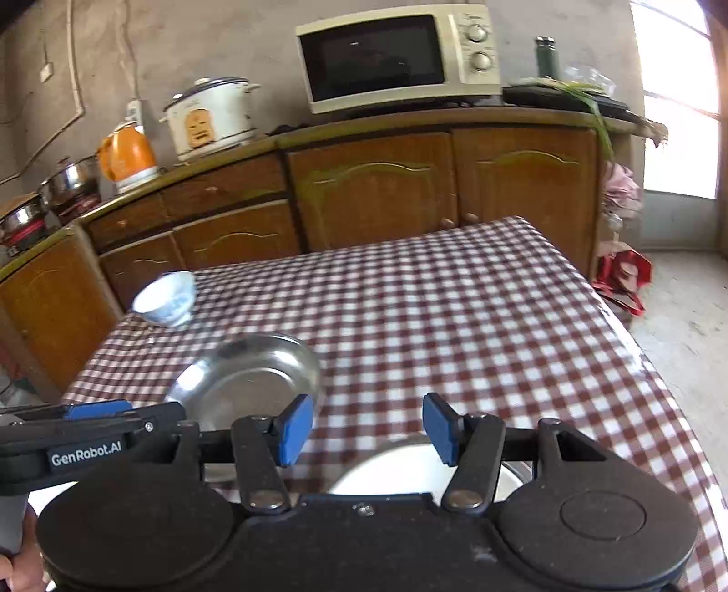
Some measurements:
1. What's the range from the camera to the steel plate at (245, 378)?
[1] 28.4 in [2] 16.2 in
2
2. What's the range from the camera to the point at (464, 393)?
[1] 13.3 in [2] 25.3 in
1
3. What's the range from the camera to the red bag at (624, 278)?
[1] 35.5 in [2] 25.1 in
1
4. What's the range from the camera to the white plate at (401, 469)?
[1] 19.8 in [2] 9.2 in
2
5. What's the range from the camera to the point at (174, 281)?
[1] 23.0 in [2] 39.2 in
1
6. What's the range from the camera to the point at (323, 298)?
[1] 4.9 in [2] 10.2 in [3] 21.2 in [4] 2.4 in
3
